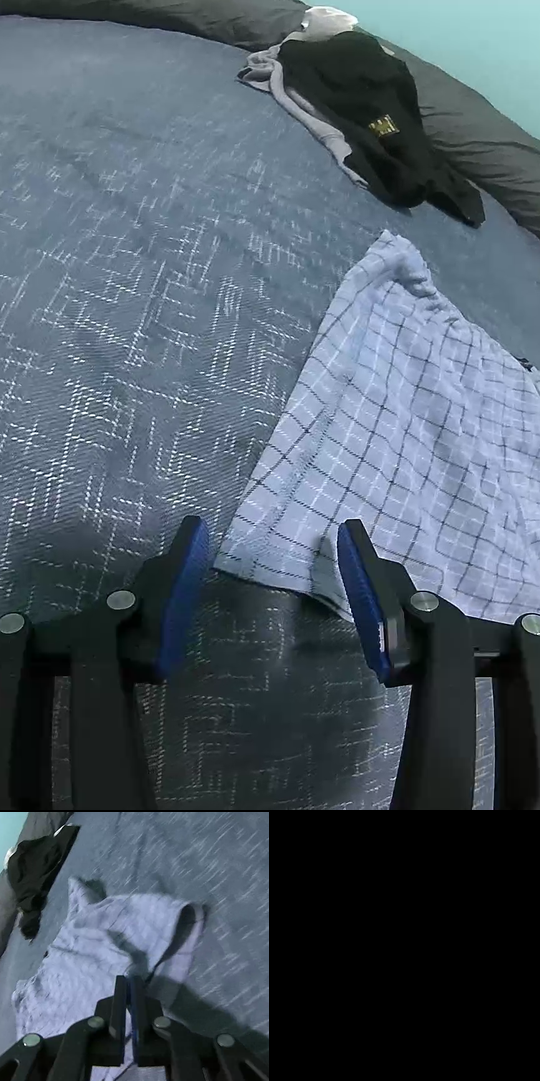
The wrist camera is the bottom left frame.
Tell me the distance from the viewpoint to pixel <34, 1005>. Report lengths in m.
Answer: 0.282 m
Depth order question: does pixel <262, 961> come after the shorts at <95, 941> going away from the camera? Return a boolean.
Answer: false
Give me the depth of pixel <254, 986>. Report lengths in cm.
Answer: 8.3 cm
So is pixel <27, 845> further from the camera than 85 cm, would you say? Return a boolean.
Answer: false
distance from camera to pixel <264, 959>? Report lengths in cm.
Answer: 8.2 cm
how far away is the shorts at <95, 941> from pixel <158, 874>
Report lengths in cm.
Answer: 8.4 cm
